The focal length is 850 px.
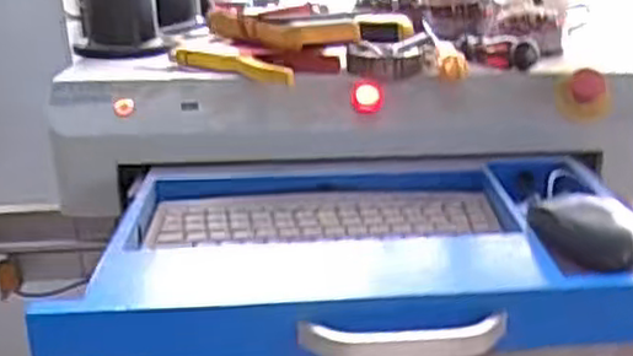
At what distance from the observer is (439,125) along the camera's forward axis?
835mm

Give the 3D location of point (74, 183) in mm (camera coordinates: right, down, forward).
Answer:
(-224, 6, 837)

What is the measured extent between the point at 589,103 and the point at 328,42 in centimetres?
26.8

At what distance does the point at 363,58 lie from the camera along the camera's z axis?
0.863 m

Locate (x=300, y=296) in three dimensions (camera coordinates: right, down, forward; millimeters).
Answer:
(-11, 83, 594)

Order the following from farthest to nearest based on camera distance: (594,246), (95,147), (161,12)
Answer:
(161,12)
(95,147)
(594,246)

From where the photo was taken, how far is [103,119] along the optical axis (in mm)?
842

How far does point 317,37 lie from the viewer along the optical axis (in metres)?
0.877

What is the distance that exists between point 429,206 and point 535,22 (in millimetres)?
307

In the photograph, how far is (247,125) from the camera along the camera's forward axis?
0.841m

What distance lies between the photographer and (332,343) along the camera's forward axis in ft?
1.811

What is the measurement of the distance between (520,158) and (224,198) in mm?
288

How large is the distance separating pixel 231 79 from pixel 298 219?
0.180 metres

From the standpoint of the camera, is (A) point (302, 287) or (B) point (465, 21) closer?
(A) point (302, 287)

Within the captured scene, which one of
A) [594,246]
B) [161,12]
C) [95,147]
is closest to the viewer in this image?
[594,246]

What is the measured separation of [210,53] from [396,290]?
15.20 inches

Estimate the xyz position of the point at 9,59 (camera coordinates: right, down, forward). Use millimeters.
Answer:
(-531, -205, 1595)

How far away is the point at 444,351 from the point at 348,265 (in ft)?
0.357

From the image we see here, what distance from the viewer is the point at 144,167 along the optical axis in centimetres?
84.2

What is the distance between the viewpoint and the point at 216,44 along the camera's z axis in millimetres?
899

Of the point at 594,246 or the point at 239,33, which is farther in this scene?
the point at 239,33

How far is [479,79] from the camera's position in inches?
32.43

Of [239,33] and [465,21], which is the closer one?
[239,33]
